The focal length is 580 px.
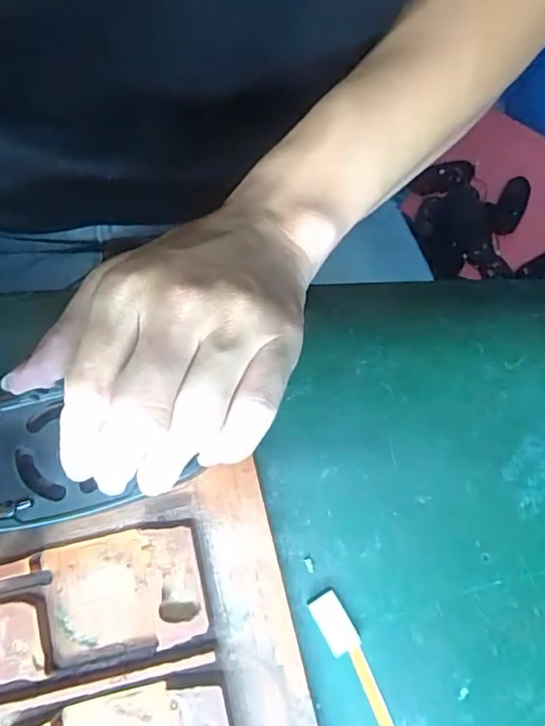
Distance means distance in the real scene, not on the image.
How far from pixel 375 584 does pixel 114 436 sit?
122 millimetres

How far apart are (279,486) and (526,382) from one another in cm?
11.6

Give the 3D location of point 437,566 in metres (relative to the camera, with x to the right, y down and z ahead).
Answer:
(0.067, 0.083, 0.239)

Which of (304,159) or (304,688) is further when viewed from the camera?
(304,159)

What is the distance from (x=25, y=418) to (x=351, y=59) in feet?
0.761

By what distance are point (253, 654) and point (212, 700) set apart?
2.2cm

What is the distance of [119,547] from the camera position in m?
0.224

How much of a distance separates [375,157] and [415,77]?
0.038 metres

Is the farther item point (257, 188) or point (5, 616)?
point (257, 188)

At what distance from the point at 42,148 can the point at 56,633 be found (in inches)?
11.50

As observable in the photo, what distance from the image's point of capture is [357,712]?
22.6 centimetres

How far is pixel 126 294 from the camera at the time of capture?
0.637 feet

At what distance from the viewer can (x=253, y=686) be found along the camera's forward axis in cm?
21.6

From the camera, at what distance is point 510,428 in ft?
0.822

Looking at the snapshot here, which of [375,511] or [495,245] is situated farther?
[495,245]

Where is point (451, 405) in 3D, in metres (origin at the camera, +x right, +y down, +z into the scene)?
(0.078, 0.018, 0.253)

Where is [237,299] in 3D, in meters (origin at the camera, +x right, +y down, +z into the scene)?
(-0.012, -0.021, 0.195)

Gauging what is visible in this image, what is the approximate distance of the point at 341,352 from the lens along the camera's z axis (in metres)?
0.259

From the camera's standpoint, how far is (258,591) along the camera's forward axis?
223 millimetres

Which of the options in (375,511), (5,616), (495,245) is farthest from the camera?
(495,245)

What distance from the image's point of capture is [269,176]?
0.255 m

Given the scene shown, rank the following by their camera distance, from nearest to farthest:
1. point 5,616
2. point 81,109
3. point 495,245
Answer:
point 5,616, point 81,109, point 495,245

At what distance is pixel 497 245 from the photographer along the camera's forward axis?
3.355 ft
